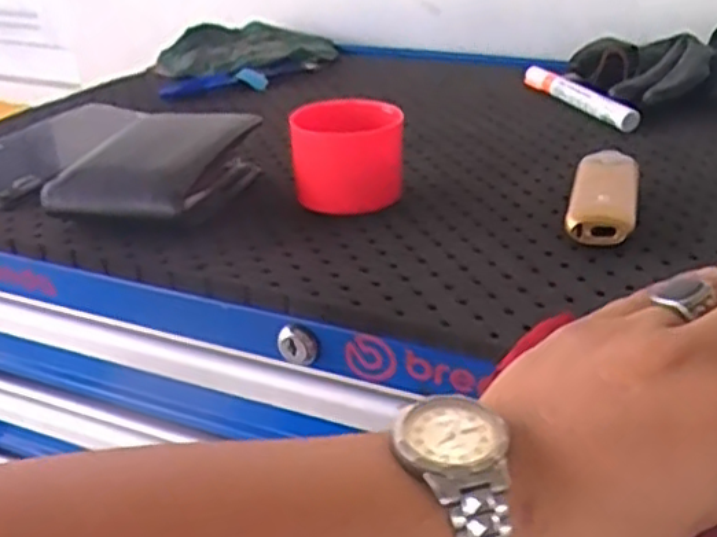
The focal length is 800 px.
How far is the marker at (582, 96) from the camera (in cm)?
61.3
